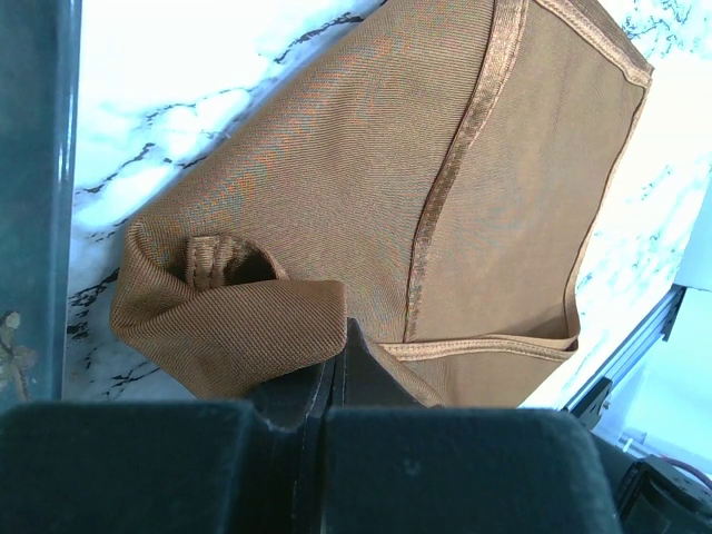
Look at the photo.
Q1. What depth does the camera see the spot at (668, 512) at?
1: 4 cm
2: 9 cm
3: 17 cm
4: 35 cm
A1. 4

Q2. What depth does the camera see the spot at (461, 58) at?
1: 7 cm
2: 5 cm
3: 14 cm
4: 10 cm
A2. 3

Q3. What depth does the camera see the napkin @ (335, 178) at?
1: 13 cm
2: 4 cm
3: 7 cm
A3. 1

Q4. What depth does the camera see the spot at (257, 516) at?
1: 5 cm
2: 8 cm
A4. 1

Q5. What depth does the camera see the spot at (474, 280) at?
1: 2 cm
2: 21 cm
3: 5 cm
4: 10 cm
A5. 2

